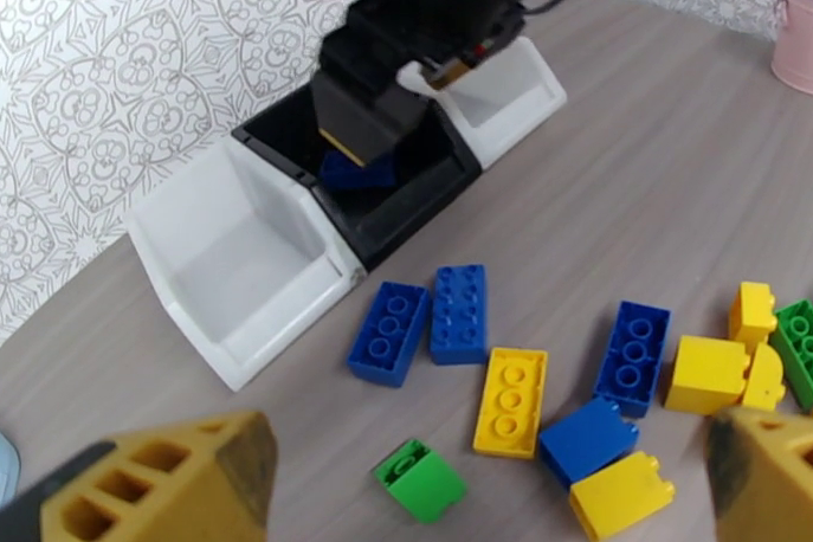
Getting the TCP in line with the green lego at pixel (415,473) takes 3.1 centimeters to the left and 12.8 centimeters down.
With respect to the gripper tips, the lateral displacement of the small blue brick at pixel (389,336) is 5.3 centimeters to the left.
Centering the tool tip on the yellow lego at pixel (510,406) calls for a sideways translation of 1.7 centimeters to the right.
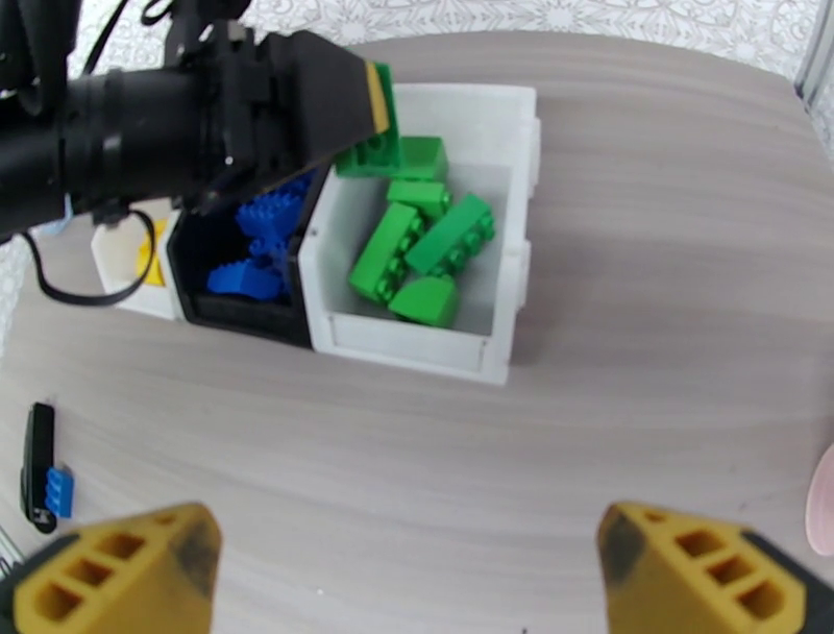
Getting the TCP in line with the blue brick at pixel (65,487) takes 36.9 centimeters to the left and 21.3 centimeters down.
With respect to the gripper tips, the lateral displacement of the white bin at pixel (488,126) is 4.9 centimeters to the right.
Centering the tool tip on the small green studded plastic brick at pixel (377,275) calls for a sideways translation of 2.5 centimeters to the left.
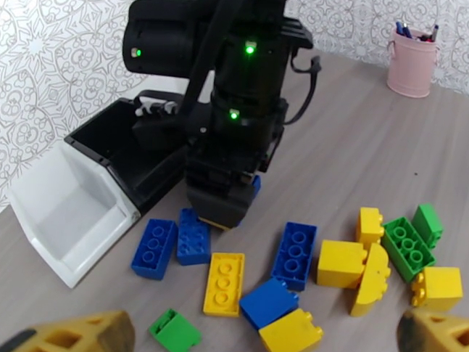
Getting the TCP in line with the yellow lego at pixel (292,337) takes 2.5 centimeters to the right and 11.5 centimeters down.
With respect to the gripper tips, the lateral displacement of the green lego at pixel (177,335) is 6.9 centimeters to the left.
Centering the tool tip on the small blue brick at pixel (153,254) calls for a sideways translation of 10.7 centimeters to the left.
